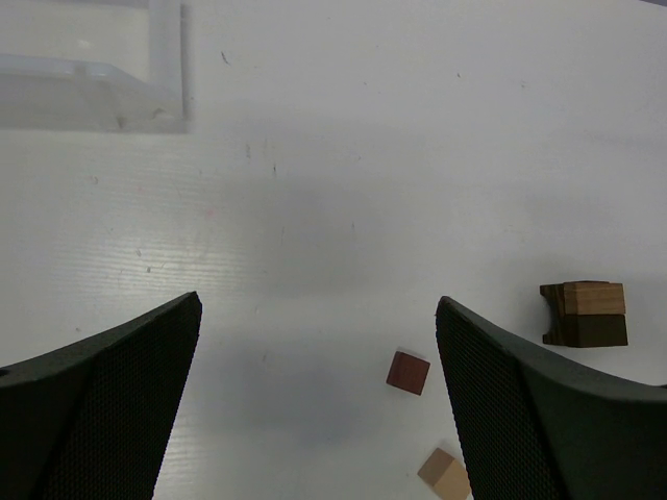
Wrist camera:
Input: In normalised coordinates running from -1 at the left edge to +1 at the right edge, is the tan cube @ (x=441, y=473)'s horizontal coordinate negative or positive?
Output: positive
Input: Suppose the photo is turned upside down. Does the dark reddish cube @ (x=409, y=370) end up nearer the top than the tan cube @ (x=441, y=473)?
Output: no
